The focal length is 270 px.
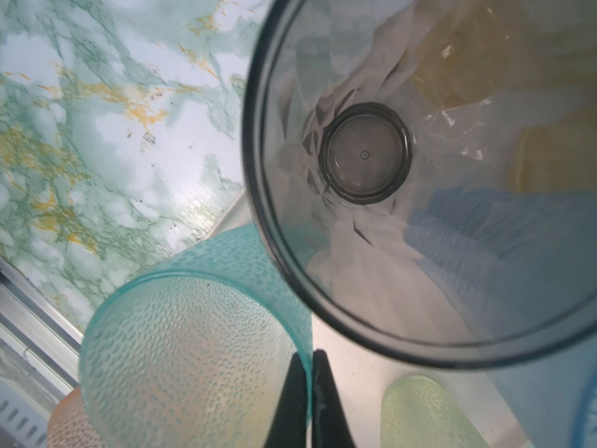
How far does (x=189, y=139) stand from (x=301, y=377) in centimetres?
16.8

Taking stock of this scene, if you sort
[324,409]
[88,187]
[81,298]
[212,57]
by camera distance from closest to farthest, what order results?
[324,409]
[212,57]
[88,187]
[81,298]

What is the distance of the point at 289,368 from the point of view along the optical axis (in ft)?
0.277

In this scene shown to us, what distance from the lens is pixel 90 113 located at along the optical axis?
0.191 m

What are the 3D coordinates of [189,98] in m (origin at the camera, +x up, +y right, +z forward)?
(0.083, -0.076, 0.186)

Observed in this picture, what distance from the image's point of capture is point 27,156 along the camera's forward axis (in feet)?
0.657

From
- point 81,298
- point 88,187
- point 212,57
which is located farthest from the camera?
point 81,298

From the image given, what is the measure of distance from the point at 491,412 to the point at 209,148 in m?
0.289

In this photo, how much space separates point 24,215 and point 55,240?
0.028 meters

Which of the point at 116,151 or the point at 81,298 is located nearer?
the point at 116,151

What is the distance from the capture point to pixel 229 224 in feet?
0.662

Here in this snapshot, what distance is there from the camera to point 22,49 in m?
0.185

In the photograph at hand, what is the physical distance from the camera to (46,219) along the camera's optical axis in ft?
0.690

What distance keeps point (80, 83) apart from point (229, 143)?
0.373ft

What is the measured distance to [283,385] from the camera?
0.077m

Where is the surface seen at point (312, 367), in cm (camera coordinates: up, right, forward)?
(-4.1, 0.5, 8.4)

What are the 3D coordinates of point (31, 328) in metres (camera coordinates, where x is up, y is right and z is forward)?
(-0.084, -0.233, 0.237)

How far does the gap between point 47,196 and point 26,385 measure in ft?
0.532

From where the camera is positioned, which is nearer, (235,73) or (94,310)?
(235,73)

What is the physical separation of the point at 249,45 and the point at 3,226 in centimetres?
23.4

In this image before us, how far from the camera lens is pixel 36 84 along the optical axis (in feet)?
0.621

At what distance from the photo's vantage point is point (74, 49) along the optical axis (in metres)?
0.184

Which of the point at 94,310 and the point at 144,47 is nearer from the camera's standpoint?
the point at 144,47
